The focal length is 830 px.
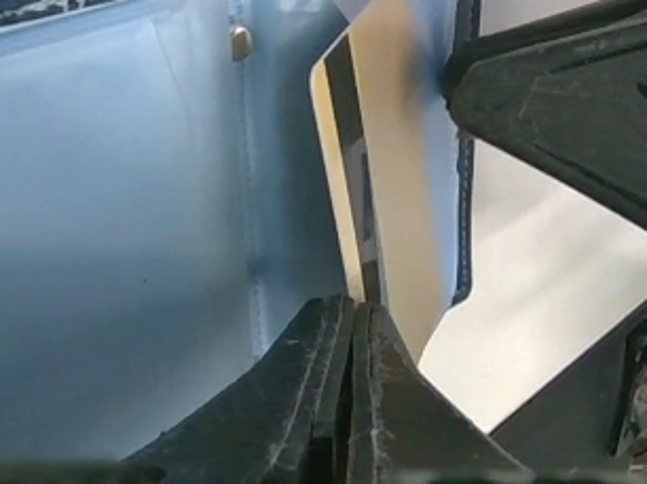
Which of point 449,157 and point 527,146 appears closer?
point 527,146

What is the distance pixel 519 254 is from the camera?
263 millimetres

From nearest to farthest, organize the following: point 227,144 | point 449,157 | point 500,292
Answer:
point 227,144 < point 449,157 < point 500,292

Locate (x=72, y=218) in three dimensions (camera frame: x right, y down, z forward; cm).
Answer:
(-3.6, -0.3, 12.4)

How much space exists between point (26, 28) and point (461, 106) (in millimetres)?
79

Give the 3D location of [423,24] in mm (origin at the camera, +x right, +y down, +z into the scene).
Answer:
(22, -47, 176)

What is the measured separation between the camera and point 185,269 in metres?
0.145

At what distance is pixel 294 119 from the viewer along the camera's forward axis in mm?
154

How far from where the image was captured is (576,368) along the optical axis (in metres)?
0.341

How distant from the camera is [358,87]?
0.152 meters

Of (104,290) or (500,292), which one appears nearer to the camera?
(104,290)

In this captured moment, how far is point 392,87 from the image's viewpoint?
0.166 meters

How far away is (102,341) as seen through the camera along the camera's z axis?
135 mm

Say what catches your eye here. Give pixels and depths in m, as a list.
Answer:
- card holder (13, 256): 0.118 m
- tan credit card (390, 161): 0.170 m

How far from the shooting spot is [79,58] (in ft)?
0.380

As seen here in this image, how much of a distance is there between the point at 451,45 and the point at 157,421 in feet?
0.341

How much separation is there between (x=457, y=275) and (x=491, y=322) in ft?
0.156

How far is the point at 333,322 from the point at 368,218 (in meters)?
0.042
